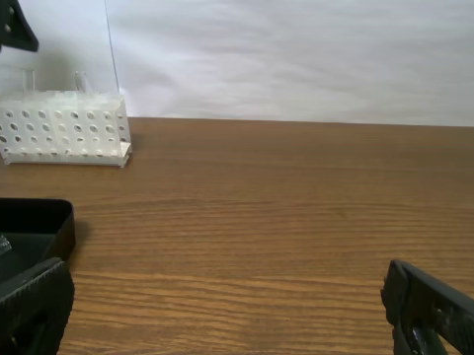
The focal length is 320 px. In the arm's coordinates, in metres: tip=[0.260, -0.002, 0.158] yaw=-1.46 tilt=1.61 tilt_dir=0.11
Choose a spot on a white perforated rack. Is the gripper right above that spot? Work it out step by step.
White perforated rack: at (53, 126)
Where the gripper would land: below the image
Error right in the image ≈ -0.257 m
Error up in the image ≈ 0.325 m
Image right, in the arm's axes = (cos(yaw), sin(yaw)) = (cos(-1.46), sin(-1.46)) = (0.111, -0.994)
Image up, in the arm's axes = (-sin(yaw), cos(yaw)) = (0.994, 0.111)
Move = error right × image right + error up × image up = -0.257 × (0.111, -0.994) + 0.325 × (0.994, 0.111) = (0.295, 0.292) m
Target = tip + move = (0.260, -0.002) + (0.295, 0.292) = (0.555, 0.290) m
Distance to move = √(0.295² + 0.292²) = 0.415 m
Lined up (within 0.02 m)? 0.415 ≥ 0.02, so no
